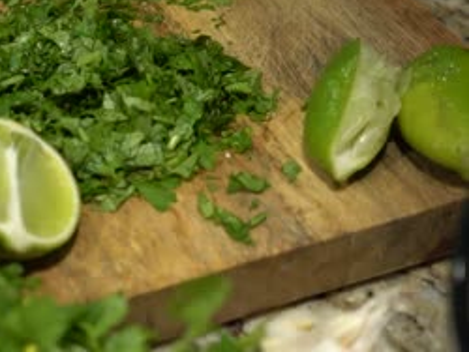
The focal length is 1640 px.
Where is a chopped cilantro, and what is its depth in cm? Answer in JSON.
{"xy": [229, 220], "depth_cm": 56.3}
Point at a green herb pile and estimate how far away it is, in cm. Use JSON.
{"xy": [34, 49], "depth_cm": 61.1}
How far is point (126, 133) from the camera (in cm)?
58.3
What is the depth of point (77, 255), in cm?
55.9
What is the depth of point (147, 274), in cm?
55.1
